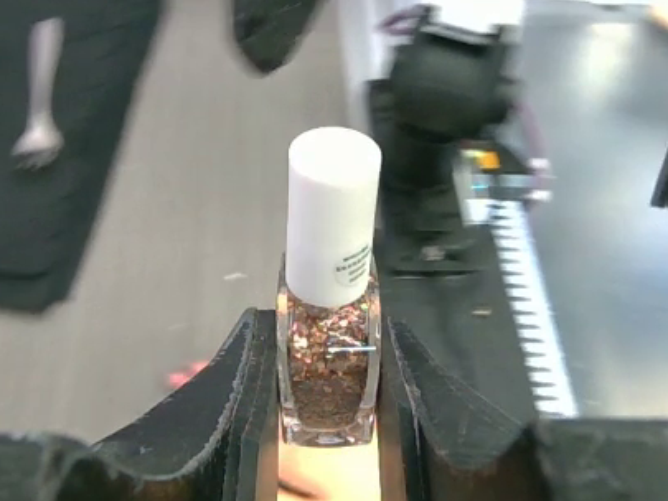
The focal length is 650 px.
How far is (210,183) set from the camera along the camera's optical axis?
0.500 meters

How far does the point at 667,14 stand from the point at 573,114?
0.643ft

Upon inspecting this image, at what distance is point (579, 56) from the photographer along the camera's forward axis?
648mm

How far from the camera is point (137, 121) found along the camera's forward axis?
526 millimetres

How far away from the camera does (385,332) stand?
126 mm

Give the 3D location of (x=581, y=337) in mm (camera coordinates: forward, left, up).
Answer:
(465, -179, -63)

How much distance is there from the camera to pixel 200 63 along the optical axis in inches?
22.55

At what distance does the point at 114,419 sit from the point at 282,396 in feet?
0.990

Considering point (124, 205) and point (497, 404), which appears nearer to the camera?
point (497, 404)

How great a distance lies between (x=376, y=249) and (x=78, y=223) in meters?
0.214

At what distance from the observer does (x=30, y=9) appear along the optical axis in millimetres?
572

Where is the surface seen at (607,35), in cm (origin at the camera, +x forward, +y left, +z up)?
(67.3, -28.9, 22.7)

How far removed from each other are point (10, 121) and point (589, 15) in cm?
57.9

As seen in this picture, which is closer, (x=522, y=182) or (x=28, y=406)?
(x=28, y=406)

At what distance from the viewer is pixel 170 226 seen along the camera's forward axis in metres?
0.472

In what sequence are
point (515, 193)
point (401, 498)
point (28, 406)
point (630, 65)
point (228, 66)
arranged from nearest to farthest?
point (401, 498)
point (28, 406)
point (515, 193)
point (228, 66)
point (630, 65)

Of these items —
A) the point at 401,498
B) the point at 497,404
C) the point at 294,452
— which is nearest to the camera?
the point at 401,498

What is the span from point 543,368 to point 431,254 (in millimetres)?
112

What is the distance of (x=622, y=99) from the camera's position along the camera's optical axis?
61.8cm

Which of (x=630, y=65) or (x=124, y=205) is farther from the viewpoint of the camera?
(x=630, y=65)

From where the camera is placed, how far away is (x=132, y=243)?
46.1 centimetres

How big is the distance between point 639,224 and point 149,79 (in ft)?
1.409

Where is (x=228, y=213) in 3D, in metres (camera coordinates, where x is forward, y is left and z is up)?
(0.486, 0.079, 0.028)
